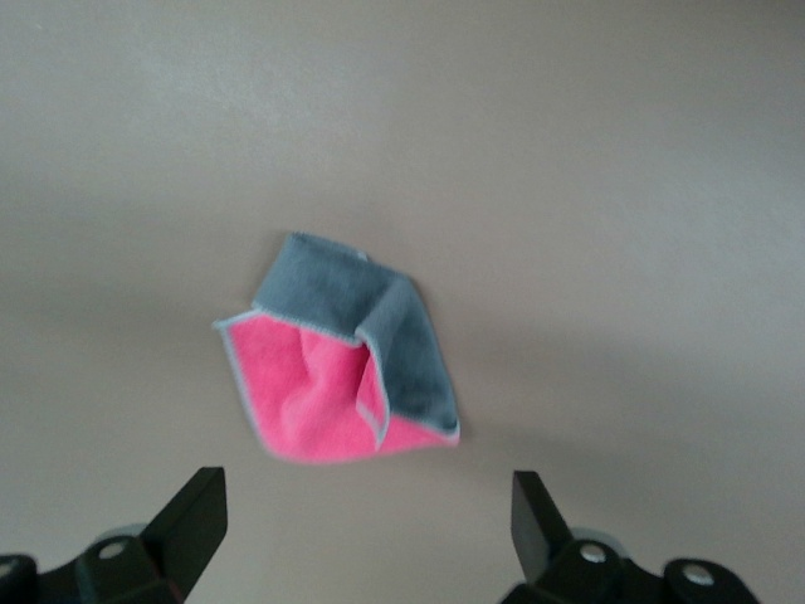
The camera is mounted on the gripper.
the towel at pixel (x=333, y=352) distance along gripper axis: 19 centimetres
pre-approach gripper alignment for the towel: left: 4 centimetres / up: 0 centimetres
